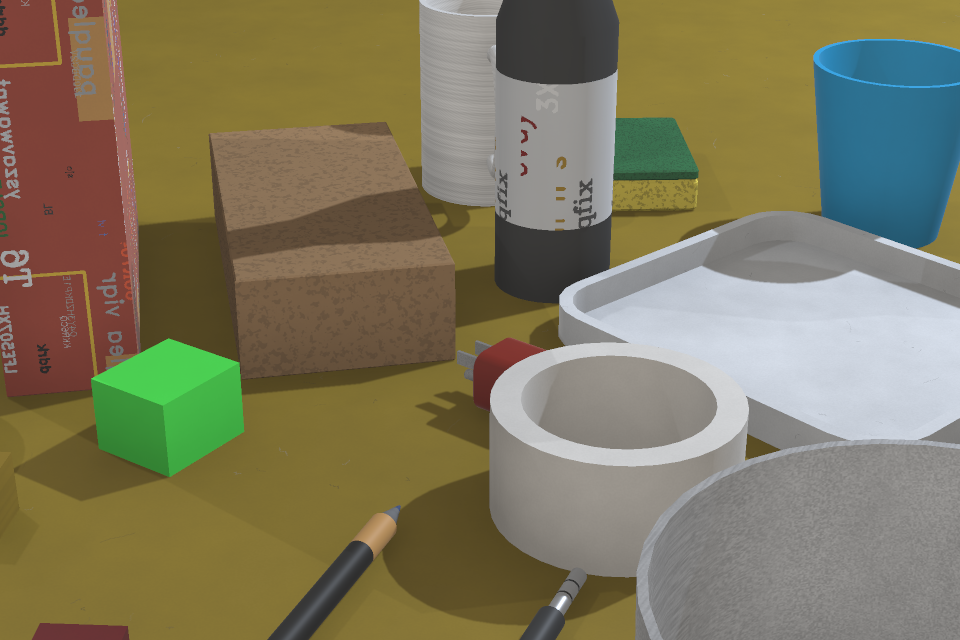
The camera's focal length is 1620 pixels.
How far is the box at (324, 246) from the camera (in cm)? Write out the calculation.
Actual size ≈ 10.5 cm
Opposite edges: (222, 256), (441, 236)
Size in pixels = √((441 − 222)² + (256 − 236)²) = 220 px
Depth = focal length × actual size / size in pixels = 1620 × 10.5 / 220 = 77.3 cm
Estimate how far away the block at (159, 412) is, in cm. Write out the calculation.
Actual size ≈ 6.7 cm
Opposite edges: (98, 444), (239, 371)
Size in pixels = √((239 − 98)² + (444 − 371)²) = 159 px
Depth = focal length × actual size / size in pixels = 1620 × 6.7 / 159 = 68.3 cm
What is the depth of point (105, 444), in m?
0.685
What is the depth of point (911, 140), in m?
0.845
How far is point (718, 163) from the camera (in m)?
1.006
